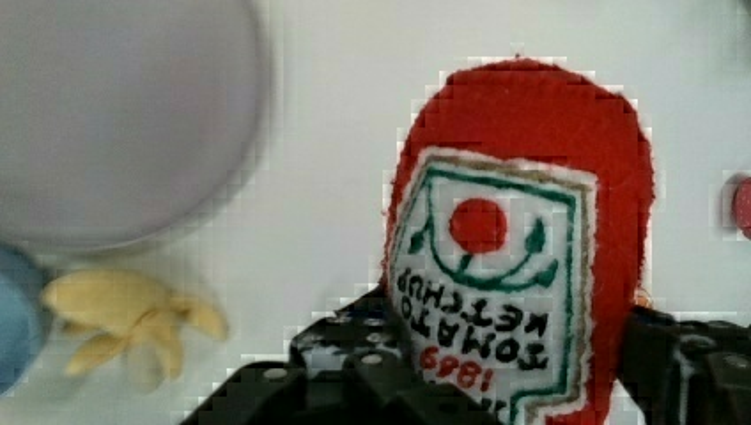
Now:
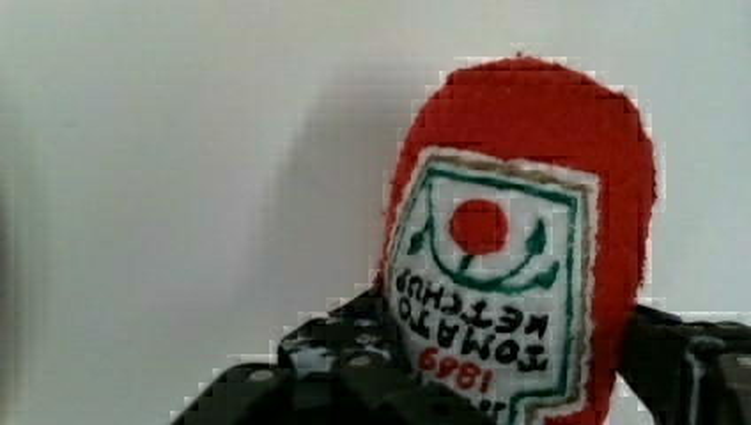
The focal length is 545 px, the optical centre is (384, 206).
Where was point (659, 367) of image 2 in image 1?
on the gripper
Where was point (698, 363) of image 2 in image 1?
on the gripper
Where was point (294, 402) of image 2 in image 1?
on the gripper
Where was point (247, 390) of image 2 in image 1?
on the gripper
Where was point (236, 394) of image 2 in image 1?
on the gripper
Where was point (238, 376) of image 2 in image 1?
on the gripper
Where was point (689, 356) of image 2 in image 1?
on the gripper
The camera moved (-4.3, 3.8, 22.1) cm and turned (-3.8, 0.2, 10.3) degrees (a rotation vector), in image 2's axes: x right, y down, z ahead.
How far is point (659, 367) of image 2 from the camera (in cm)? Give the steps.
Same point in image 1: it moves with the camera, so can't triangulate
Estimated depth: about 13.0 cm
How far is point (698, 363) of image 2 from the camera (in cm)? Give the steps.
Same point in image 1: it moves with the camera, so can't triangulate
Estimated depth: about 11.6 cm
